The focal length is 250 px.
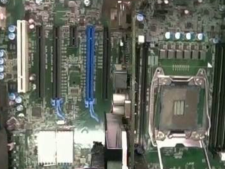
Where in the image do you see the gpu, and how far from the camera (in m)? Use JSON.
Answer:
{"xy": [114, 155], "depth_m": 0.126}

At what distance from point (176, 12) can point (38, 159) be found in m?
0.26

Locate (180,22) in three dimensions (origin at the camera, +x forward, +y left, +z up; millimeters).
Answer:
(315, -86, 78)

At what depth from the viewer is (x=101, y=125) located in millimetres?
324

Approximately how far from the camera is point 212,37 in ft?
1.05

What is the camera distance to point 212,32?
32.0cm

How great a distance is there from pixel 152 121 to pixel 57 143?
0.12 metres

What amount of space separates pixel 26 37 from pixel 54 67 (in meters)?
0.05

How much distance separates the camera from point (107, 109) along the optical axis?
32.2 cm

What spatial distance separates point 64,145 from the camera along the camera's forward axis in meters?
0.32

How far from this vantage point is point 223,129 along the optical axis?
0.34 meters

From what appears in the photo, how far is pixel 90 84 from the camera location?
31.0cm

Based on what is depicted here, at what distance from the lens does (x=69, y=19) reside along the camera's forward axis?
0.30 metres

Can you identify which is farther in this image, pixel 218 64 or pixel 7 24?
pixel 218 64

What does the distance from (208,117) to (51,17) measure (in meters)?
0.24

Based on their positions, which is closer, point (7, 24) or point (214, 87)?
point (7, 24)

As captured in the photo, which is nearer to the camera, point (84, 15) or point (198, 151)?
point (84, 15)

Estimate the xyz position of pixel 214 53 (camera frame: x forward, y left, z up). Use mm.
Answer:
(324, -130, 40)
